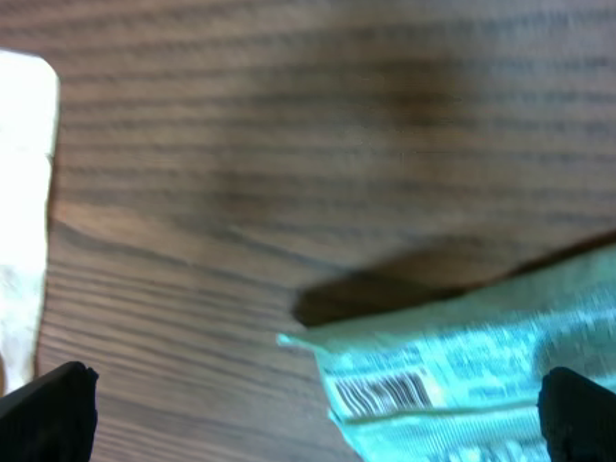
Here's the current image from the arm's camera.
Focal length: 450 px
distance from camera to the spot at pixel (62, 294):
6.2 inches.
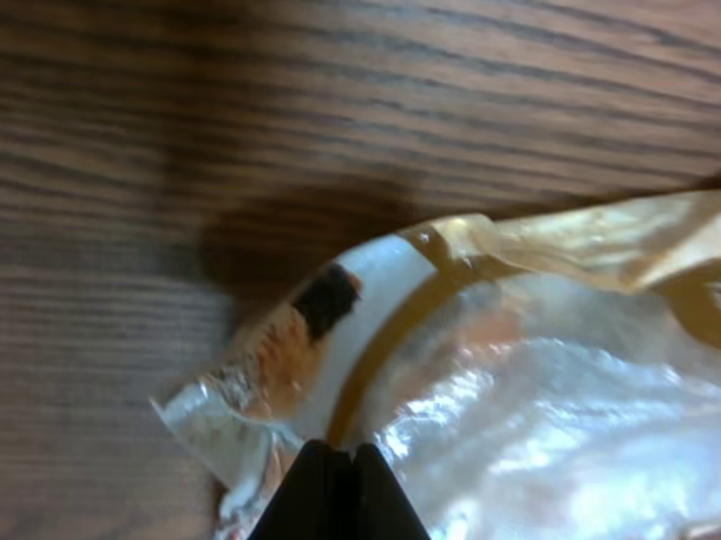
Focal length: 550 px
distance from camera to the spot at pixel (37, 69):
3.9 inches.
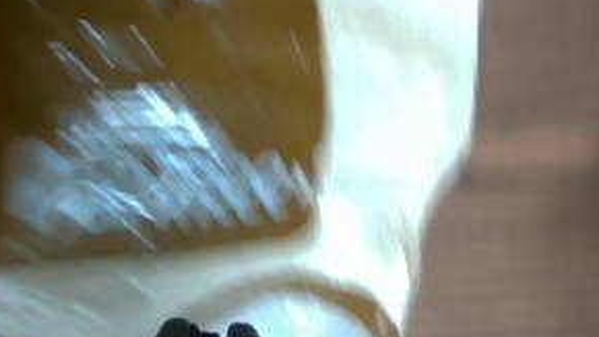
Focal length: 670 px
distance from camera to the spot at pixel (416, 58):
6.0 inches.
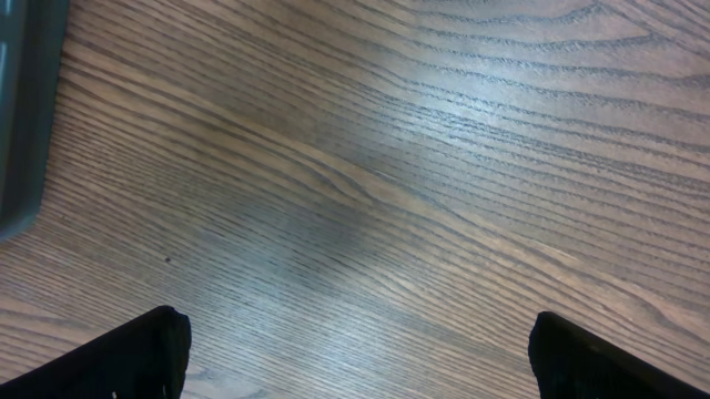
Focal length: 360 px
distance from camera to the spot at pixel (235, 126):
7.5 inches.
